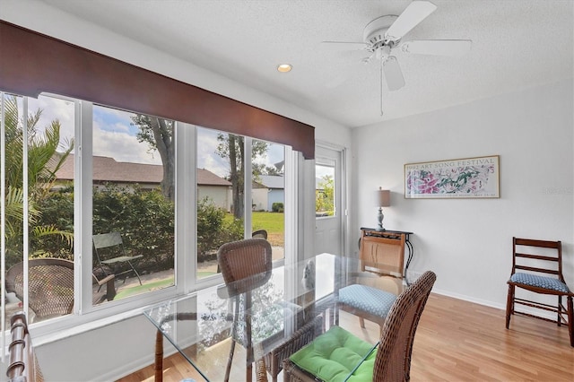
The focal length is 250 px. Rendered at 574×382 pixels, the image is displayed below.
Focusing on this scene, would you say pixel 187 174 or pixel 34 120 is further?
pixel 187 174

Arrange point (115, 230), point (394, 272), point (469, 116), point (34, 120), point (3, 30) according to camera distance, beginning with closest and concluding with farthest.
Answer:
point (3, 30) → point (34, 120) → point (115, 230) → point (394, 272) → point (469, 116)

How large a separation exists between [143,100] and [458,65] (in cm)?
263

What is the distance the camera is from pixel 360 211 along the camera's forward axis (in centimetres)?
416

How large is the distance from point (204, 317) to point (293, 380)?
63cm

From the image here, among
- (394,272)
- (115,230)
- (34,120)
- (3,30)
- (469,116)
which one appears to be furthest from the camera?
(469,116)

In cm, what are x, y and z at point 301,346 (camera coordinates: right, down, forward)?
(9, 90, 146)

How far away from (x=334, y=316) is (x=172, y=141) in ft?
6.45

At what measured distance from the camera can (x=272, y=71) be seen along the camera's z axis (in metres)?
2.34

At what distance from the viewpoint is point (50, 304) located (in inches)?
64.7

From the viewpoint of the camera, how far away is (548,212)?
8.70 feet

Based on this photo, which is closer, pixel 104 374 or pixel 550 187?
pixel 104 374

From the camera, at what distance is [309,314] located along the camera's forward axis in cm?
168

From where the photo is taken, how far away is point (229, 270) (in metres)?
1.89

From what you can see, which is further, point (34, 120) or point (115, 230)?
point (115, 230)

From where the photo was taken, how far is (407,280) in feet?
6.63

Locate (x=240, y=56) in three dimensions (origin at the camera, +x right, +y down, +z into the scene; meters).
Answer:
(-0.38, -1.12, 2.08)

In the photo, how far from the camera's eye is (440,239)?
3.35 metres

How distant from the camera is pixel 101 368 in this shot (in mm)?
1724

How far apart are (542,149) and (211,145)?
11.4 ft

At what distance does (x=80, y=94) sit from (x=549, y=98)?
4204mm

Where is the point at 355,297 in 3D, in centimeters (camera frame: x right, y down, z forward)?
(53, 82, 193)

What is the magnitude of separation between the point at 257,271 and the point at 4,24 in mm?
2150
